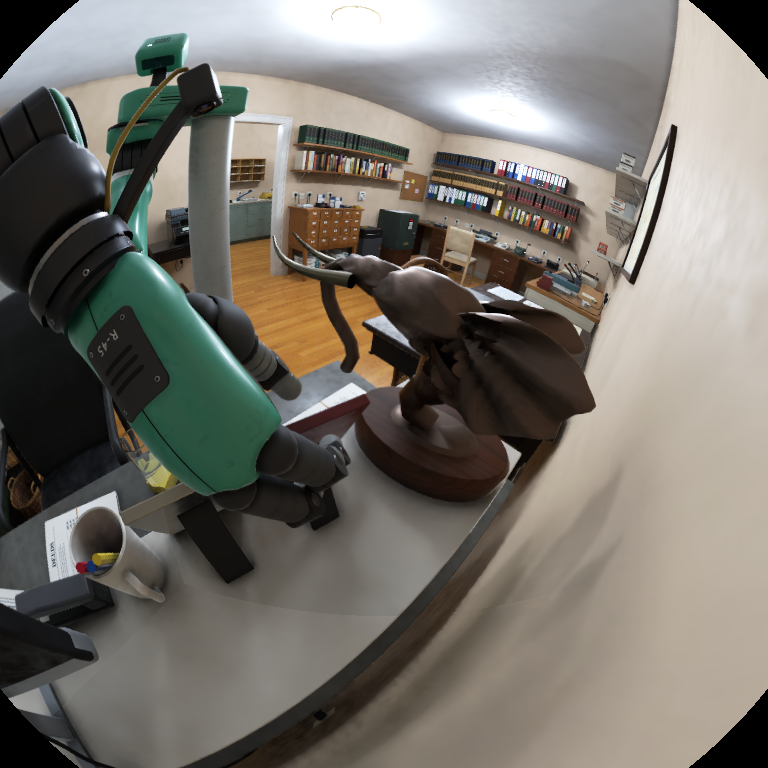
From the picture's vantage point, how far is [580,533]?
263 millimetres

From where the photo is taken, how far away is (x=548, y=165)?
10.862 feet

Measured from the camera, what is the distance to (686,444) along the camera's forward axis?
0.146m

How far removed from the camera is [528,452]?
3.122 ft

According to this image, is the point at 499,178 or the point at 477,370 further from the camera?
the point at 499,178

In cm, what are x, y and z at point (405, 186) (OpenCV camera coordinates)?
(37.7, -346.7, 438.1)

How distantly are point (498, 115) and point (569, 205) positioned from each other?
6.470 ft

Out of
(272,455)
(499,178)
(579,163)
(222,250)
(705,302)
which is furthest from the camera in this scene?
(499,178)

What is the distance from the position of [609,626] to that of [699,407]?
0.187 meters

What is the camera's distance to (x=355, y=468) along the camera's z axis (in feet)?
1.357

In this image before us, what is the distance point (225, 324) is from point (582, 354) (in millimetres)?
1769

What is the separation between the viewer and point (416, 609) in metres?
0.470

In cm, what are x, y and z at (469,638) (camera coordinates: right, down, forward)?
(12.4, 36.8, 30.3)

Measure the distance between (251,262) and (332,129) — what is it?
2363 millimetres

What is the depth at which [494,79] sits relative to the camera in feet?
4.895

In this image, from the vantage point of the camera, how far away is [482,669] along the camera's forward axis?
193mm

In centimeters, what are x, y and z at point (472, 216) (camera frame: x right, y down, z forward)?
(161.9, -306.3, 464.2)

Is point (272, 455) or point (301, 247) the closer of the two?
point (272, 455)

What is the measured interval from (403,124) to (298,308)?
3.672 m

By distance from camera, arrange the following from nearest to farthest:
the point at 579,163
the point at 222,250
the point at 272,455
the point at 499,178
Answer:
the point at 272,455, the point at 222,250, the point at 579,163, the point at 499,178

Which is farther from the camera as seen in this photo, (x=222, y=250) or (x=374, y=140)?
(x=374, y=140)

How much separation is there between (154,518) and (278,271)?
4021 mm

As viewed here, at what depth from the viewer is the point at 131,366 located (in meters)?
0.086
